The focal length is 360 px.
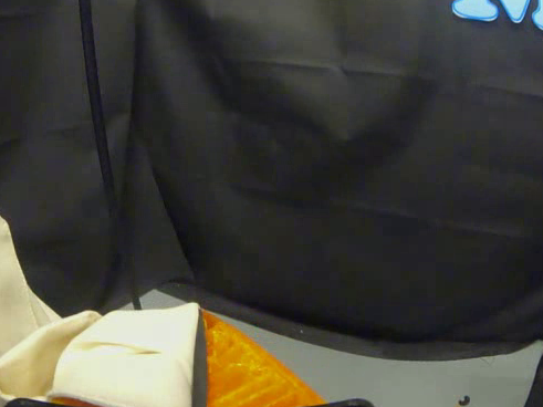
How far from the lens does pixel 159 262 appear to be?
1075 mm

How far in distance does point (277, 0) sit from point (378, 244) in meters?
0.712

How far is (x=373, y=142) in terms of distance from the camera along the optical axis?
0.771 m

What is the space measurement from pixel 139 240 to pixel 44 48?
0.708 meters

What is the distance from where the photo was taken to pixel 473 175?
0.721 meters

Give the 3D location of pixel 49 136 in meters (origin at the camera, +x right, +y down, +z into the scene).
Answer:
(-0.555, -0.184, 0.744)

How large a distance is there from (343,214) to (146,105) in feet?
2.024

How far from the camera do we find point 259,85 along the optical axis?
79.7cm

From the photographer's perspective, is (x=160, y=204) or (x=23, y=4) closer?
(x=23, y=4)

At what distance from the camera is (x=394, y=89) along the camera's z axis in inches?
28.01

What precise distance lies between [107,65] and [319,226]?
734 millimetres

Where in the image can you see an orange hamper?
(254, 383)

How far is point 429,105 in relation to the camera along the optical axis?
70.1 cm

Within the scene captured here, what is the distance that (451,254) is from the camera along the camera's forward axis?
805 millimetres

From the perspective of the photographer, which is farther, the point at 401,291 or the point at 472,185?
the point at 401,291

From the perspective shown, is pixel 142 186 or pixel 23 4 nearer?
pixel 23 4

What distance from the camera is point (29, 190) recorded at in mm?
751

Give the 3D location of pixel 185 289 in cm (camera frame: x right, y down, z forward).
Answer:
(-27.4, 32.9, 112.0)
